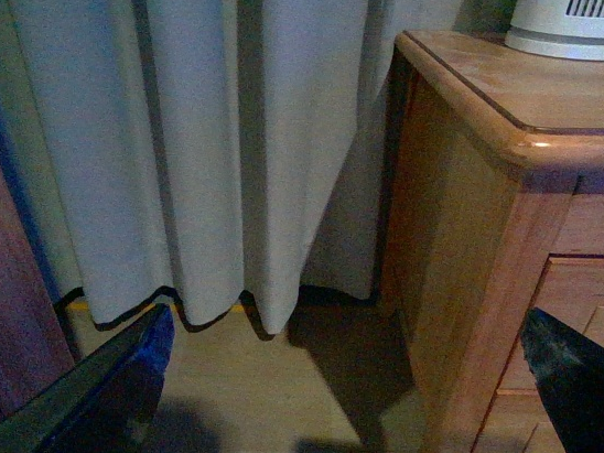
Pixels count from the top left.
| the surface at (538, 181) distance from the curtain at (208, 127) | 0.434 m. |
| closer: the surface at (541, 357) or the curtain at (208, 127) | The surface at (541, 357). |
| the surface at (486, 132) camera distance | 0.290 m. |
| the surface at (298, 148) camera distance | 0.615 m. |
| which nearer the surface at (538, 181) vs the surface at (440, 342) | The surface at (538, 181). |
| d(the surface at (486, 132), the surface at (507, 252)) | 0.085 m. |
| the surface at (507, 252) depth estimate | 0.306 m. |
| measured depth of the surface at (371, 172) | 0.683 m. |
